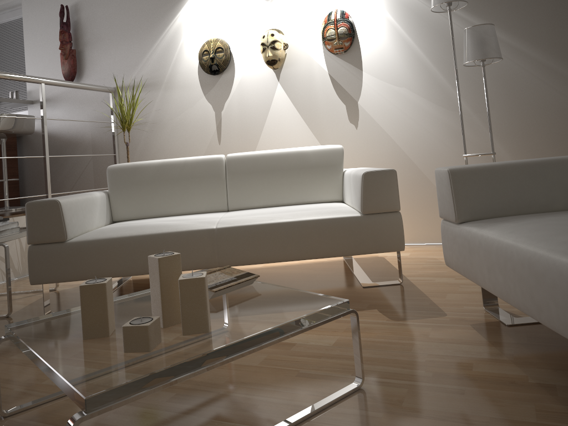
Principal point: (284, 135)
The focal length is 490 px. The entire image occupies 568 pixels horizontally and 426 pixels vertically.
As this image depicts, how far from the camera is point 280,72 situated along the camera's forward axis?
12.6ft

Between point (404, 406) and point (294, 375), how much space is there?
37 centimetres

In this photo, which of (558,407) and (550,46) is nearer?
(558,407)

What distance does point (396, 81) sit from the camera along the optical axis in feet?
11.4

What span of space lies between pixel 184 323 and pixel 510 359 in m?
0.99

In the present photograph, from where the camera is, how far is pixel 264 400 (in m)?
1.34

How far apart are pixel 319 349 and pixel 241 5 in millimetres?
2982

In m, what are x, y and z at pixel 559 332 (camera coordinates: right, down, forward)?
(0.65, 0.46, 1.14)

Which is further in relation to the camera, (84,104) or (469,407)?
(84,104)

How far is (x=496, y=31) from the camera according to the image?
10.5 feet

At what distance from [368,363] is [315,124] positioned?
2327mm

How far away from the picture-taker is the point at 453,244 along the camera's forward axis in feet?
5.88

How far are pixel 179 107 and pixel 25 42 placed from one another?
82.0 inches

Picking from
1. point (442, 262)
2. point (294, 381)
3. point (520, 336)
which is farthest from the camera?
point (442, 262)

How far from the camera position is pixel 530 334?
5.38 ft

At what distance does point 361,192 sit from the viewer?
7.56 ft

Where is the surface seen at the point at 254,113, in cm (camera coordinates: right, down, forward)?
(-24, -17, 393)

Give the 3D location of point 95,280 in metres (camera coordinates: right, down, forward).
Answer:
(-0.49, 0.38, 1.27)

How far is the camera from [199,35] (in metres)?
4.16

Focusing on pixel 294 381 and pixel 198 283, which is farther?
pixel 294 381

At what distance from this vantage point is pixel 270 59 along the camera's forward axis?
3764mm

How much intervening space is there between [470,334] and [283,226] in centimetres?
92

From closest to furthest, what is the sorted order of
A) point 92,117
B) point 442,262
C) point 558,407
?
point 558,407 → point 442,262 → point 92,117
